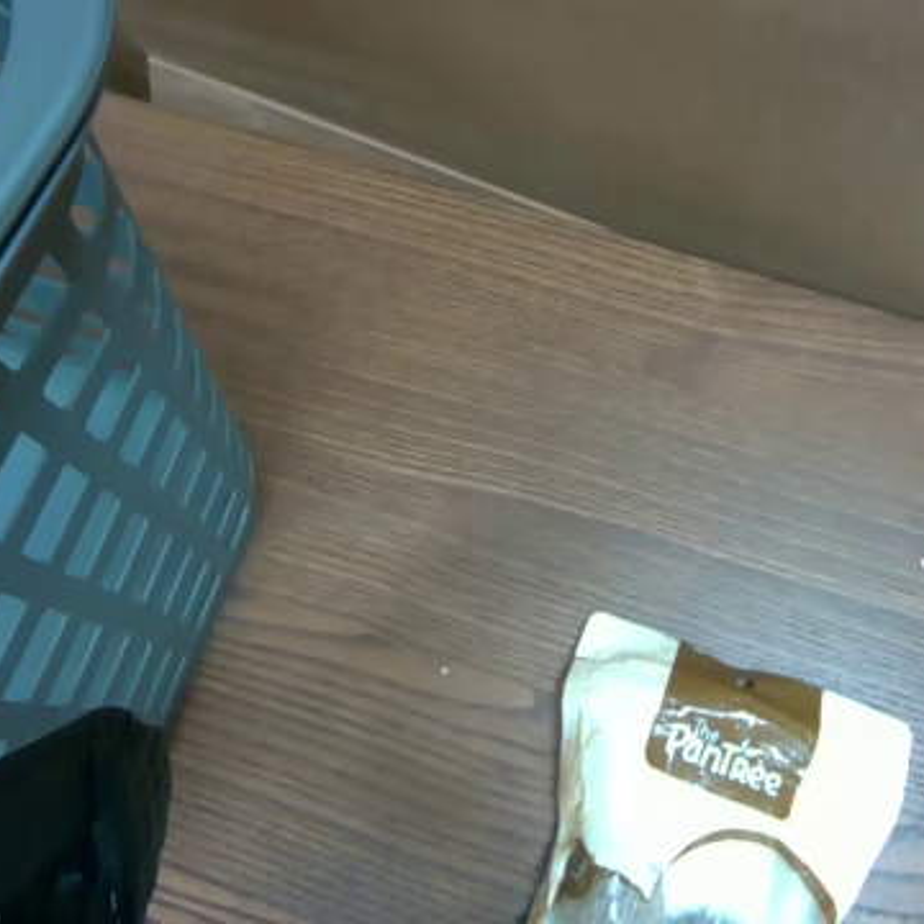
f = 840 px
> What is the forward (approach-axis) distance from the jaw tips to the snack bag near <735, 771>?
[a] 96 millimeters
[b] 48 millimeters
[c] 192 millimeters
[c] 192 millimeters
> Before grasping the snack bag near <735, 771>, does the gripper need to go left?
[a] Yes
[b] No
[b] No
